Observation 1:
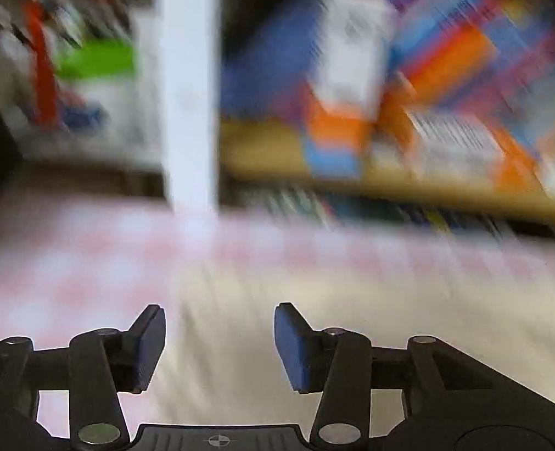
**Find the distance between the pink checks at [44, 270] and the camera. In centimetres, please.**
25.0

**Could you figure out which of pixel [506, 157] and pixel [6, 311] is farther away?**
pixel [506, 157]

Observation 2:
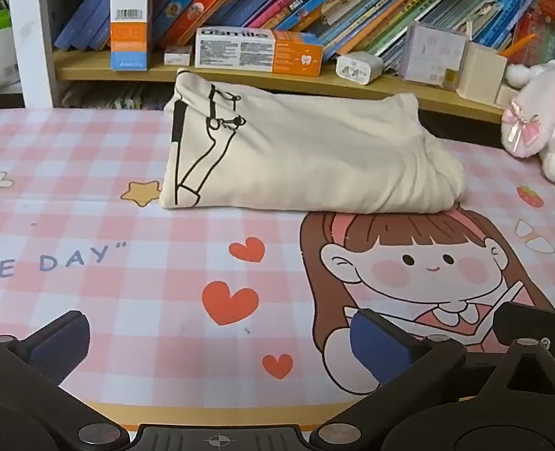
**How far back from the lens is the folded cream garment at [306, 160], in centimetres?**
29.2

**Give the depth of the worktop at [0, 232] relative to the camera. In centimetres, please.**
24.8

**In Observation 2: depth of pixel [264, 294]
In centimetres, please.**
24.7

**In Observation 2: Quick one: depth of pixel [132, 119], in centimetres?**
40.0

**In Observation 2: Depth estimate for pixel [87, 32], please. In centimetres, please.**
42.9

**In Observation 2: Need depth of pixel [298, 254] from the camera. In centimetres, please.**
27.8

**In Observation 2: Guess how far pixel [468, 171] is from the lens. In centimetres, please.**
41.1

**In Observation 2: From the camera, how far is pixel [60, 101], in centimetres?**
41.6

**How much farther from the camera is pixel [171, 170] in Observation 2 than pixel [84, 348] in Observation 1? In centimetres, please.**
19.2

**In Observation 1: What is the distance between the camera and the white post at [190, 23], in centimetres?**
24.1

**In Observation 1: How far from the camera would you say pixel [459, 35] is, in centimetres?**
31.5

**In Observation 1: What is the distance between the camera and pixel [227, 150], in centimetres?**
32.5

